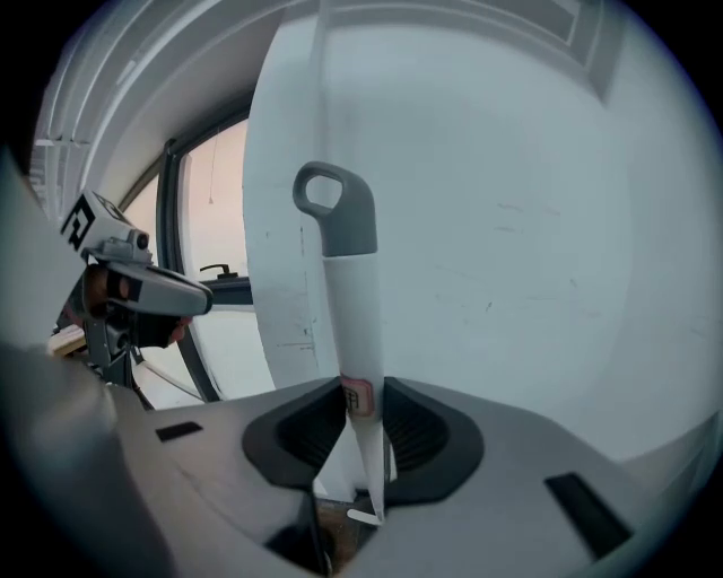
Input: Depth to the white wall at [508, 226], please.
Output: approx. 231 millimeters
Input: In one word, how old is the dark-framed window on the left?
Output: Unknown
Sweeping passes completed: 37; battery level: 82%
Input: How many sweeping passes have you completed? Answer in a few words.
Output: 37 sweeping passes
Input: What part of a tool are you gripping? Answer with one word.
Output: Handle
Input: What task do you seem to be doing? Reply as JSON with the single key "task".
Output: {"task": "holding or moving a long-handled tool"}
Input: closest to cam between point [255, 266] and point [298, 378]?
Output: point [255, 266]
